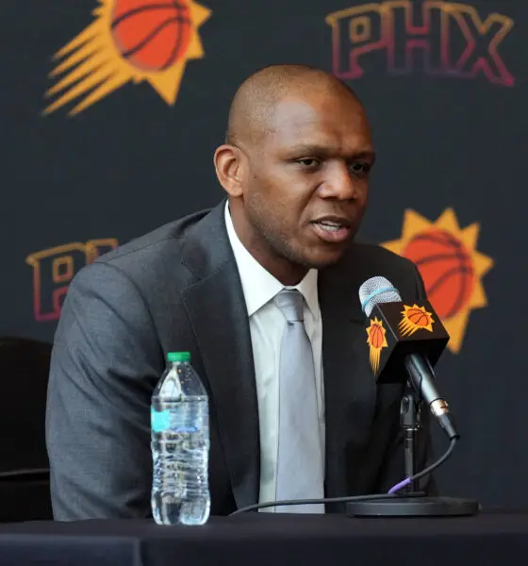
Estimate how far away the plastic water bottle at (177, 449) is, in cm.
686.1
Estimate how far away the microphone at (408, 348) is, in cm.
679.3
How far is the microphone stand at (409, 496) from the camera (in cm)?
678.3
